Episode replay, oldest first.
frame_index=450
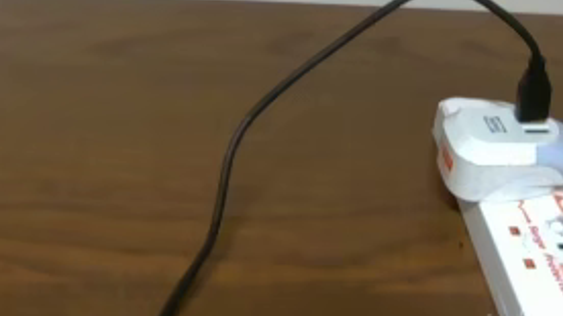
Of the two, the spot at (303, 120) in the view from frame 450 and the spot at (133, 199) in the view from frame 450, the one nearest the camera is the spot at (133, 199) in the view from frame 450.
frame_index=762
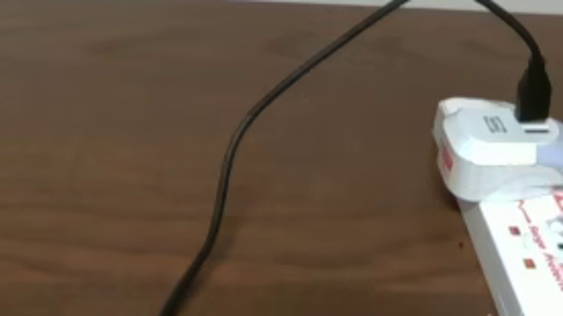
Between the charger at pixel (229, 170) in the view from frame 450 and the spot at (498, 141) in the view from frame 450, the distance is 151 mm.
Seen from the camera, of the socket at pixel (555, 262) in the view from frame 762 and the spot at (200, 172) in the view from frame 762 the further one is the spot at (200, 172) in the view from frame 762.
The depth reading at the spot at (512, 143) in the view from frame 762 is 344 mm.
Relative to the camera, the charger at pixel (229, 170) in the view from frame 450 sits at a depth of 387 mm.
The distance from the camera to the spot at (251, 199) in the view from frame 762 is 376 mm.
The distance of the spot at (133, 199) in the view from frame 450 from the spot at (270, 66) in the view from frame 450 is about 176 mm.
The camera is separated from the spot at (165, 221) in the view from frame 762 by 357 mm.
